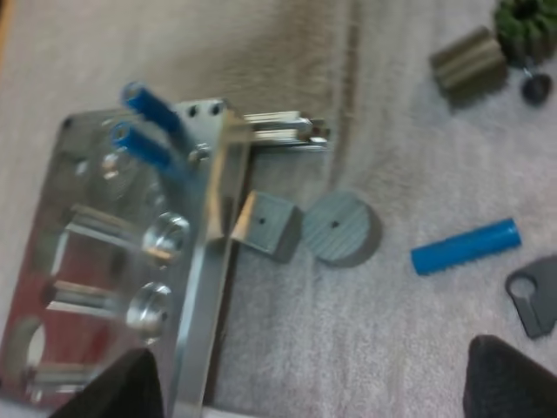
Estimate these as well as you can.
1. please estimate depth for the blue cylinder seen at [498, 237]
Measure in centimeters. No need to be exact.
Roughly 32 cm from the viewpoint.
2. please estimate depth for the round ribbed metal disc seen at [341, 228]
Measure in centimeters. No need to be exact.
Roughly 36 cm from the viewpoint.
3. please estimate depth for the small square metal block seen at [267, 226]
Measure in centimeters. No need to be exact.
Roughly 38 cm from the viewpoint.
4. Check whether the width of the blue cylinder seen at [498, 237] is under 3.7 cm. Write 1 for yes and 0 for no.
1
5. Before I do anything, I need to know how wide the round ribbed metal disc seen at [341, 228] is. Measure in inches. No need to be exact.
Something like 2 in.
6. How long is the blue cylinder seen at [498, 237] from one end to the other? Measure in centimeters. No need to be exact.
It's 6 cm long.
